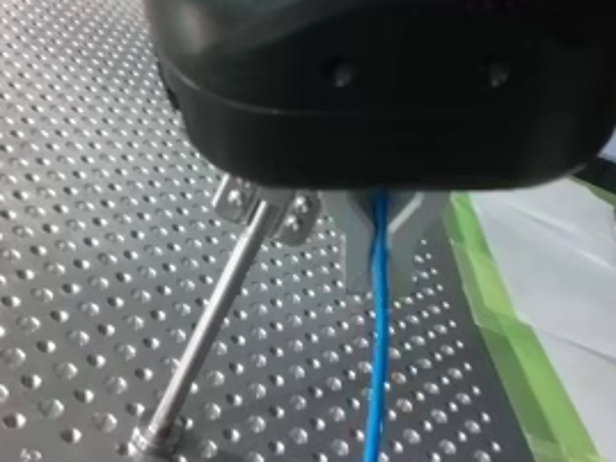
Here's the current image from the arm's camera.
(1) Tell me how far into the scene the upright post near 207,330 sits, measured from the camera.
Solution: I'd estimate 241 mm.
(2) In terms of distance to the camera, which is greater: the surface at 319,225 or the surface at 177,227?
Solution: Farther: the surface at 319,225
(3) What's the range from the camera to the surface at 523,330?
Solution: It's about 475 mm away.
